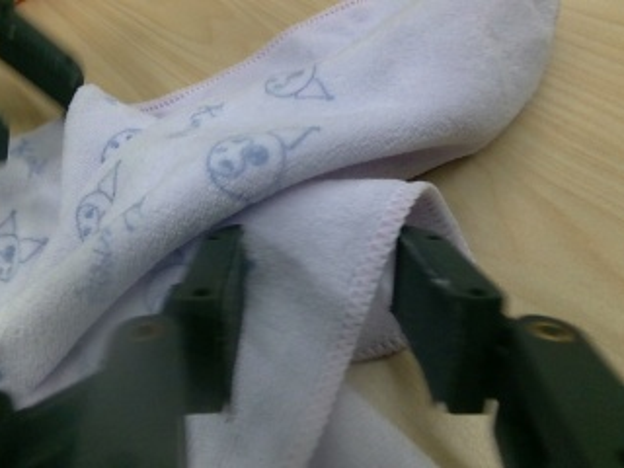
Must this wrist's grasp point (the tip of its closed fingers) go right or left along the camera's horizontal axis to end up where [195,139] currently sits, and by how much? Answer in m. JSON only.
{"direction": "left", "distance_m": 0.034}

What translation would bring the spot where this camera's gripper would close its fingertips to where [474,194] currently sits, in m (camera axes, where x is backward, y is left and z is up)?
(-0.038, -0.055, 0.020)

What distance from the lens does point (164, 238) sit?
0.102m

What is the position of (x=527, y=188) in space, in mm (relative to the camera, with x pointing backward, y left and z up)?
(-149, -73, 16)

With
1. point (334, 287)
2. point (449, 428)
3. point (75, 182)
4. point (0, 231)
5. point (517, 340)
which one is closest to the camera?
point (517, 340)

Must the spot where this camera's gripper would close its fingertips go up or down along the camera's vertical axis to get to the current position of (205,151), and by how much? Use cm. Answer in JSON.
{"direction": "up", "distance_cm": 2.8}

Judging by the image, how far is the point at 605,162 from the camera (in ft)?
0.492

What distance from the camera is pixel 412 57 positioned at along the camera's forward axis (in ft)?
0.454

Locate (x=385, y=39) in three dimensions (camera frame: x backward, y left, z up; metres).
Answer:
(-0.147, -0.025, 0.067)

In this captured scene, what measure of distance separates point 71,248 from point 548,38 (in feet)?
0.632

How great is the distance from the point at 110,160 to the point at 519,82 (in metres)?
0.147

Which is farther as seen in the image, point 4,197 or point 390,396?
point 4,197

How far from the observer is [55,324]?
10.6 cm

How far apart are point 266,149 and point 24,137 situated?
172 mm

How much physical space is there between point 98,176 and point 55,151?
79mm

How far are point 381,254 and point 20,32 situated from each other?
0.162m

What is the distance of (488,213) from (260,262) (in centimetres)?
8.5

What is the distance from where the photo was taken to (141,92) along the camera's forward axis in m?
0.211

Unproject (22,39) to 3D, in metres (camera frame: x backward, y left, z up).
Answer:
(-0.153, 0.111, 0.074)

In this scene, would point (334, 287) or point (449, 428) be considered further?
point (449, 428)

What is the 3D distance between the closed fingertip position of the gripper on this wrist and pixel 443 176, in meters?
0.070

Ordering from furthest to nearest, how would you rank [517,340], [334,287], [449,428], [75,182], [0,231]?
[0,231] > [75,182] > [449,428] > [334,287] > [517,340]

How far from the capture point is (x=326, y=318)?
0.090m

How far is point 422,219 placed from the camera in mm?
108

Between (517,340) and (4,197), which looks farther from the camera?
(4,197)

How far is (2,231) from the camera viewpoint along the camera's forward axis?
175mm

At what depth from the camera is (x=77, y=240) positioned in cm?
13.3
